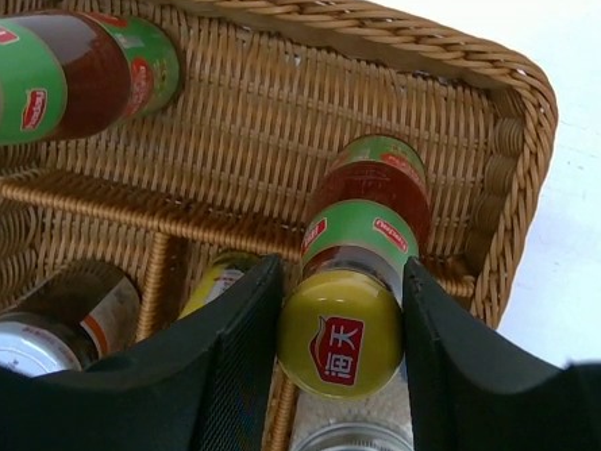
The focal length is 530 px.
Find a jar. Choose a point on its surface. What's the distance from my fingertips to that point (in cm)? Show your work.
Where the fingertips would meet: pixel (342, 266), depth ≈ 14.9 cm
Jar: pixel (47, 74), depth ≈ 17.5 cm
Forward = object depth − fingertip depth = 17.5 − 14.9 = 2.6 cm
Right of the fingertips ≈ -10.0 cm
Down from the fingertips ≈ -6.1 cm
Straight-line distance = √(forward² + right² + down²) = √(2.6² + (-10.0)² + (-6.1)²) = 12.0 cm
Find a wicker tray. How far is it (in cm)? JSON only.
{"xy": [297, 68], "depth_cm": 30.5}
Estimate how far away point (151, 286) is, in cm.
28.4
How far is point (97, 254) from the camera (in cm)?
33.4
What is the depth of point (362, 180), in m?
0.21
